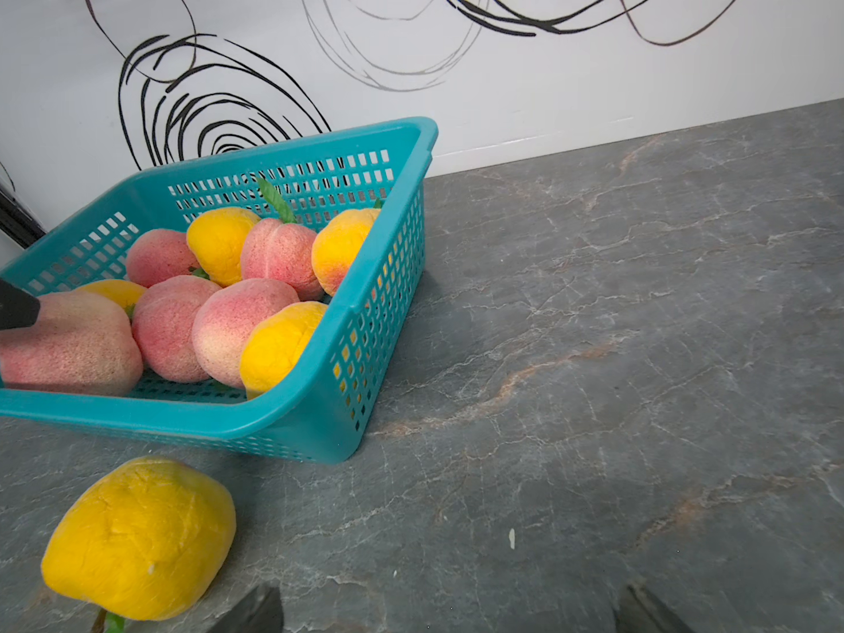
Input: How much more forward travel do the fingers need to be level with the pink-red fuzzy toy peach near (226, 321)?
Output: 0.17 meters.
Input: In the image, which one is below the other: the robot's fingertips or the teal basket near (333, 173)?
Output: The robot's fingertips.
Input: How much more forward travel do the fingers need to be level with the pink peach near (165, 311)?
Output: 0.20 meters.
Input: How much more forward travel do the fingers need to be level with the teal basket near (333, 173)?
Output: 0.30 meters.
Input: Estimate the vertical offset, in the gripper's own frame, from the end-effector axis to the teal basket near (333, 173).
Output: 0.06 meters up.
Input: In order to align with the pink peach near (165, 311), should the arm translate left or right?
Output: Left.
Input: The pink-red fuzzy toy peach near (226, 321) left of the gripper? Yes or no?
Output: Yes.
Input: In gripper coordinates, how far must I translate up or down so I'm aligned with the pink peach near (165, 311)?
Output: 0.02 meters down.
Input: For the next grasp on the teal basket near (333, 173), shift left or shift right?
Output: Left.
